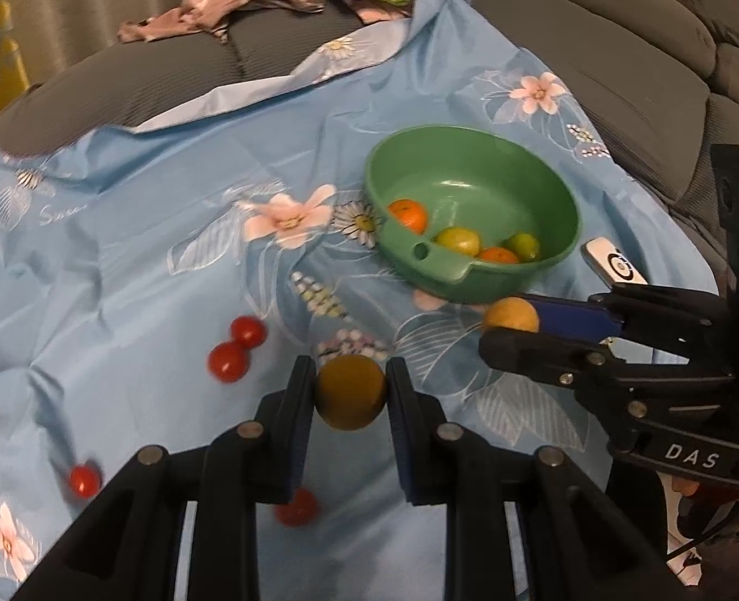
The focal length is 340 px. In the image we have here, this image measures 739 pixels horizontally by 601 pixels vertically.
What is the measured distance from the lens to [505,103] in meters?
0.524

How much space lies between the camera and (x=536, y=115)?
1.638 ft

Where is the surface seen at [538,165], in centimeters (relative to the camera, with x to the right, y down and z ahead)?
(18.3, -14.1, 30.5)

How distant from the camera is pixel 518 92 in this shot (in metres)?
0.515

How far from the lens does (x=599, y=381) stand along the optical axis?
0.090 meters

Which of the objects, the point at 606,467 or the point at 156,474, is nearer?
the point at 156,474

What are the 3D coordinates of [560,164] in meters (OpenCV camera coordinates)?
(0.305, -0.209, 0.438)

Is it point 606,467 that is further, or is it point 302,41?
point 302,41

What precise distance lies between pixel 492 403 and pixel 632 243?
30.8 centimetres

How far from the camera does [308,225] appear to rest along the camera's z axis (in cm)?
30.0

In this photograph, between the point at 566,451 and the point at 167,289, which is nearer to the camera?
the point at 566,451

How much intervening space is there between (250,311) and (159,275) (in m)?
0.097

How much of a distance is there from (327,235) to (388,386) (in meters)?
0.239

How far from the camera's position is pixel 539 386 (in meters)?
0.241

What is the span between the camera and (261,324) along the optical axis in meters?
0.256

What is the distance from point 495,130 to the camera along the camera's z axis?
1.656ft

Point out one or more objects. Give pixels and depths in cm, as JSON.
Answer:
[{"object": "brownish-yellow ball", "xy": [351, 391], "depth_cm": 10.3}, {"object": "blue floral cloth", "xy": [135, 254], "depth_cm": 29.6}]

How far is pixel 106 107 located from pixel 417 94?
0.551 m
